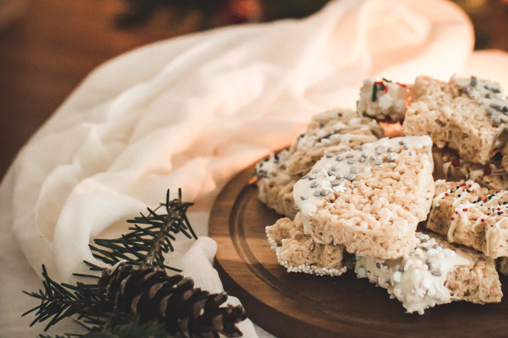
What's the distance from my viewpoint to the pine cone?
a: 148.3 centimetres
b: 264.6 centimetres
c: 83.1 centimetres
d: 46.6 centimetres
-> d
Distance of the treat with red and green sprinkles near (491, 219) from the lens?
a: 47.9 centimetres
b: 5.8 centimetres
c: 11.8 centimetres
d: 23.8 centimetres
-> a
From where this photo was taken, how far away is the rice krispies treat near (433, 275)?
a: 22.1 centimetres
b: 46.9 centimetres
c: 99.5 centimetres
-> b
Next, the distance between the treat with red and green sprinkles near (491, 219) and the point at (103, 91).
a: 63.5 centimetres
b: 37.3 centimetres
-> b
Please compare the point at (103, 91) and the white chocolate coated treat near (349, 169) and say which is nearer to the camera.
a: the white chocolate coated treat near (349, 169)
b: the point at (103, 91)
-> a
Need depth of the point at (440, 89) from the camera.
a: 16.5 centimetres
b: 30.3 centimetres
c: 55.5 centimetres
d: 101.8 centimetres
-> c
At what distance from the camera does the point at (372, 302) appear?
a: 24.4 centimetres
b: 12.3 centimetres
c: 48.6 centimetres
-> c
